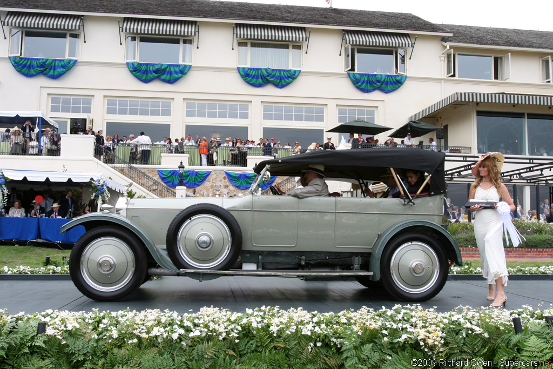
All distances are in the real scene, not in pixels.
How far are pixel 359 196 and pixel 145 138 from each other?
1740 cm

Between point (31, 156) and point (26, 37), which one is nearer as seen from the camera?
point (31, 156)

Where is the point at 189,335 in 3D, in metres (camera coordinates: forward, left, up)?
(3.41, 0.73, -1.27)

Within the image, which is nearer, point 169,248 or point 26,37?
point 169,248

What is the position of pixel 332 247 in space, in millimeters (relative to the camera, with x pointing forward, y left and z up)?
(5543, -763, -862)

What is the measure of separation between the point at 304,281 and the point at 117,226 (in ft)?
12.2

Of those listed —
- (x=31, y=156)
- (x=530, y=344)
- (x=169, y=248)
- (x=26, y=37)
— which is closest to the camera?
(x=530, y=344)

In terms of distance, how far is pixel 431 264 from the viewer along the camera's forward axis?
541cm

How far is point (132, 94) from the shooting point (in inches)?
946

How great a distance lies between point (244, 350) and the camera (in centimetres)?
342

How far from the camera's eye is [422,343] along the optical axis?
3375mm

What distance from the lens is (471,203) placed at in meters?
5.57

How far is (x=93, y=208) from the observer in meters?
18.3

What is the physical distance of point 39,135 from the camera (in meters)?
18.8

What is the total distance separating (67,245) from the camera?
14180mm

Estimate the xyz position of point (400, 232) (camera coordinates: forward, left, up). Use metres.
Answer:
(5.52, -1.69, -0.65)

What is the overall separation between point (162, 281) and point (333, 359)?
4.57m

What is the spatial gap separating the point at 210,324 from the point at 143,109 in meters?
22.7

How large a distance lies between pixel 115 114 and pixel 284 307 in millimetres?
22098

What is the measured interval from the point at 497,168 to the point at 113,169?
55.0 ft

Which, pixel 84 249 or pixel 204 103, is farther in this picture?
pixel 204 103

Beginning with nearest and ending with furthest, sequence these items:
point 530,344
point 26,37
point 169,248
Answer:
point 530,344 → point 169,248 → point 26,37

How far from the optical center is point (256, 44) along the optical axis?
25.3 m
